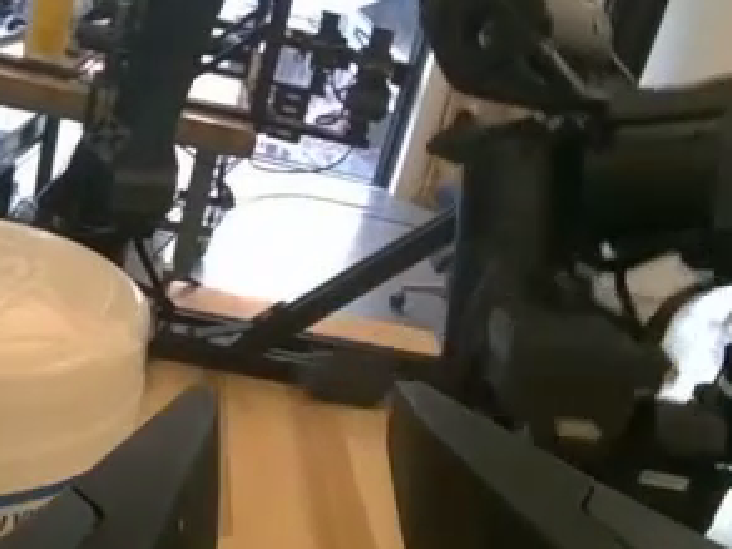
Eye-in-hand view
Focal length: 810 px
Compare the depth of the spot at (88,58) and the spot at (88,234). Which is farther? The spot at (88,58).
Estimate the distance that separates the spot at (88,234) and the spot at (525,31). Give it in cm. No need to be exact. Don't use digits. Thirty-nine centimetres.
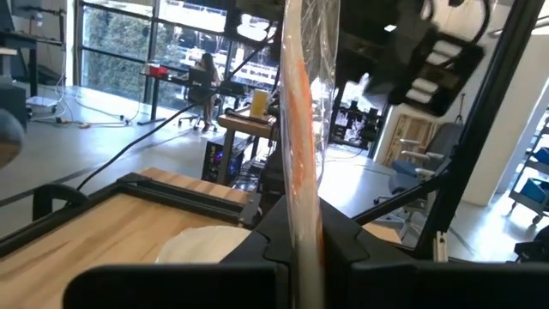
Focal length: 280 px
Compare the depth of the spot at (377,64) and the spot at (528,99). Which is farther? The spot at (528,99).
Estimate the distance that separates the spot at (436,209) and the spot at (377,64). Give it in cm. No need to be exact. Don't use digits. Fifty centimetres.
